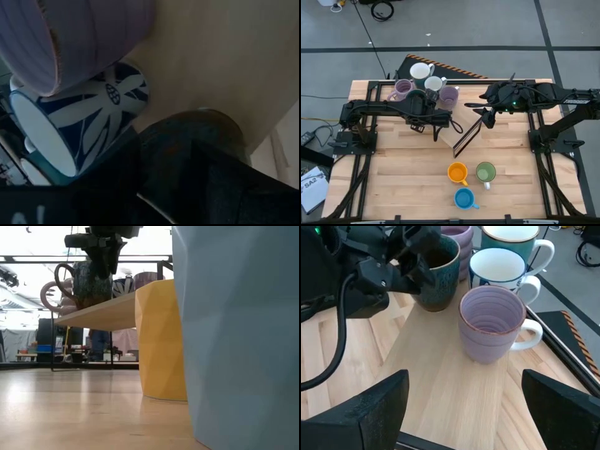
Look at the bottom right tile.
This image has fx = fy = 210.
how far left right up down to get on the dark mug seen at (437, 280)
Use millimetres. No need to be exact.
Left by 29 mm, then up by 33 mm.
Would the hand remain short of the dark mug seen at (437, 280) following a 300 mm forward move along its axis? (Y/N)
N.
